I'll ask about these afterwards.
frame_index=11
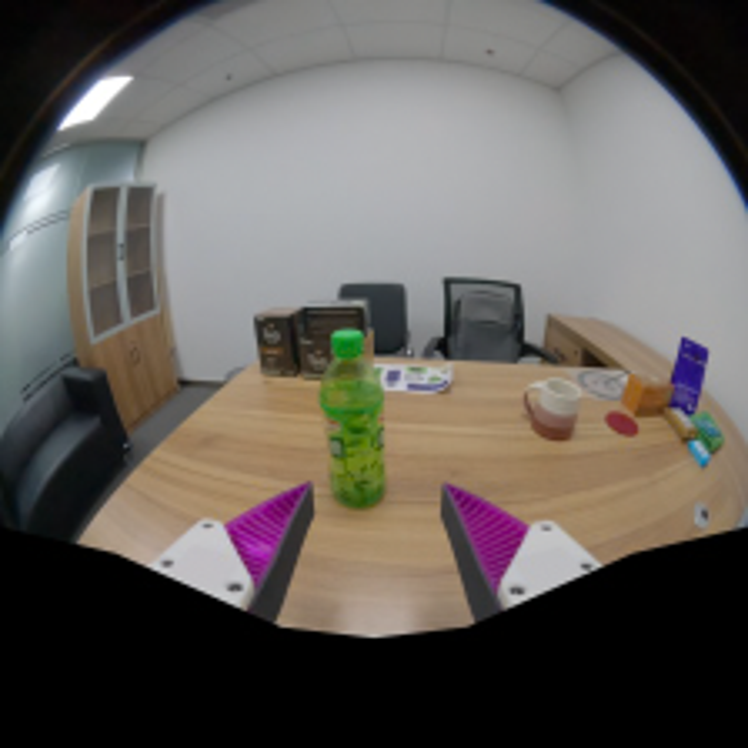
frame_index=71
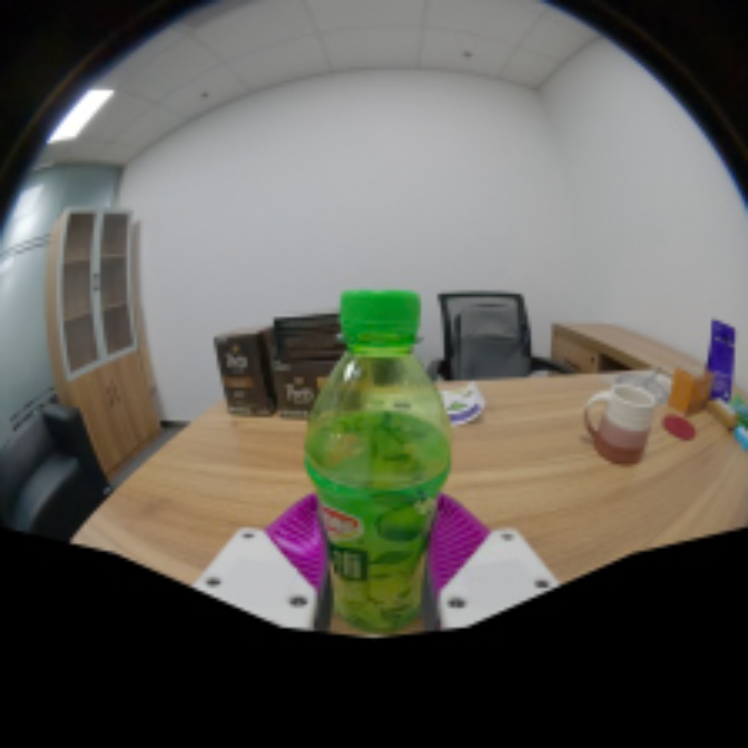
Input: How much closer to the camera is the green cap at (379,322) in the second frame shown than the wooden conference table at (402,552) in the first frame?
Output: 17.3 centimeters
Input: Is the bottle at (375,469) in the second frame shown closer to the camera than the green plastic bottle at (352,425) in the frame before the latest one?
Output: yes
